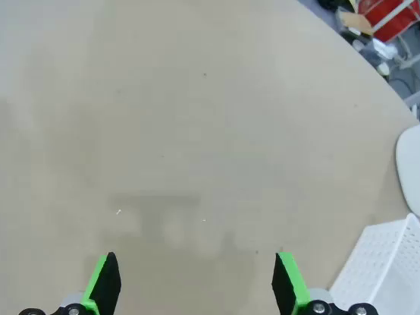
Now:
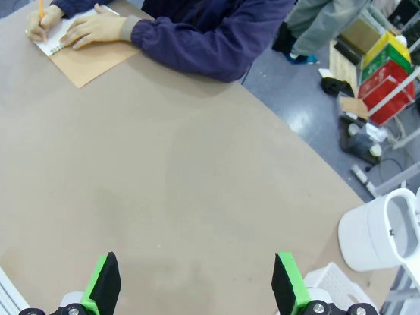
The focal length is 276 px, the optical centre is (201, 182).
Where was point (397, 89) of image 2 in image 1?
[402, 6]
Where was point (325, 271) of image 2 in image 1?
[404, 226]
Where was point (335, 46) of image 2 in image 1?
out of view
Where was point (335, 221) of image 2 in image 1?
[391, 145]
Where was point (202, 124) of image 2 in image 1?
[177, 4]
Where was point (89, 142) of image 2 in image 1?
[1, 60]
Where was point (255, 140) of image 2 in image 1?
[265, 23]
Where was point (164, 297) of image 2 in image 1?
[139, 299]
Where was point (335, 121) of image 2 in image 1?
[338, 36]
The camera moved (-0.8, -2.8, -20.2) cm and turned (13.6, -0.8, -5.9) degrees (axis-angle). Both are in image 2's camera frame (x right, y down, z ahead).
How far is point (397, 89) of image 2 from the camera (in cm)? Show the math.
Match in image 1: (402, 6)
Lens distortion: too large to triangulate
Depth by eye ≈ 150.8 cm
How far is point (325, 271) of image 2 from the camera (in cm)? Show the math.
Match in image 1: (404, 226)
Lens distortion: too large to triangulate
Depth by eye ≈ 39.1 cm
